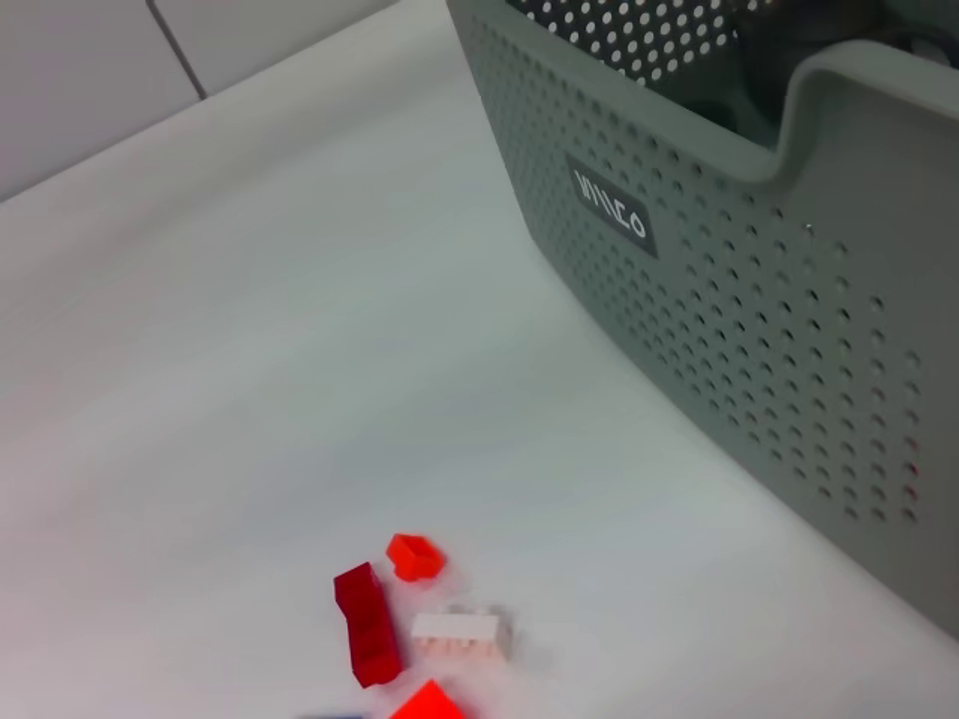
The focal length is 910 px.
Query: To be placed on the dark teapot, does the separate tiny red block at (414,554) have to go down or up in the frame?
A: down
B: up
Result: B: up
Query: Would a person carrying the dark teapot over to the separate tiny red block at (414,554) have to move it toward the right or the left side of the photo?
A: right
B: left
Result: B: left
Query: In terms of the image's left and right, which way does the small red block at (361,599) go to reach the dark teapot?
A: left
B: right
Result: B: right
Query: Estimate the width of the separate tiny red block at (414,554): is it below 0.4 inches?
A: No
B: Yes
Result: A: No
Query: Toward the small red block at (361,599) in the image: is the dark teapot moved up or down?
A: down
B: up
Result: A: down
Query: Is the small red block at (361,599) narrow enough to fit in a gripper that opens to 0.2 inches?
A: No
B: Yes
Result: A: No
